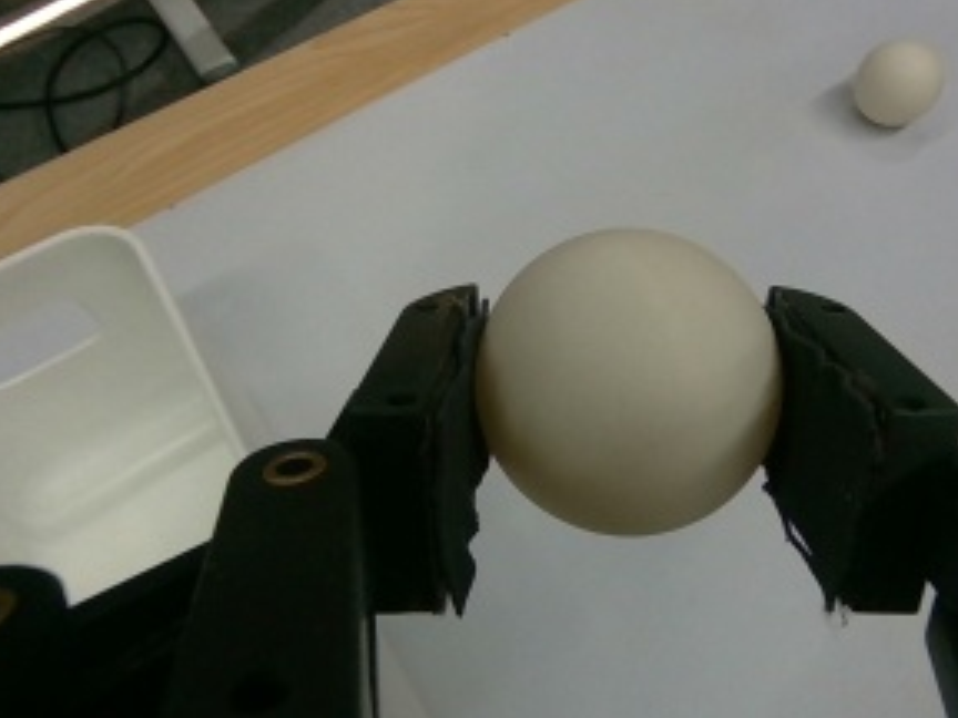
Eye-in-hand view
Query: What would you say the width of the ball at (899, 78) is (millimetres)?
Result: 39 millimetres
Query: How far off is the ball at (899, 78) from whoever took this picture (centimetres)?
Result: 33.4 centimetres
